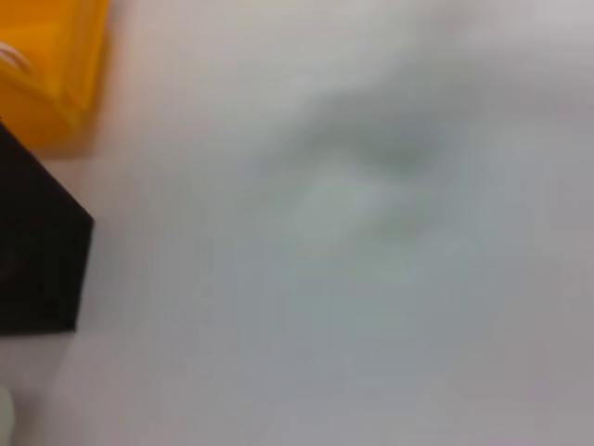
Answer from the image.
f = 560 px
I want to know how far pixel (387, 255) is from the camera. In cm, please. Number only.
30.4
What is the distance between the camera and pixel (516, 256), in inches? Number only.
11.6
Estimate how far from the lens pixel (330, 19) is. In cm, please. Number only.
39.3
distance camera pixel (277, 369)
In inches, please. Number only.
11.2
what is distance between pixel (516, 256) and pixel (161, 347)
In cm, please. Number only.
19.1
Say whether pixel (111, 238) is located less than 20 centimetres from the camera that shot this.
no
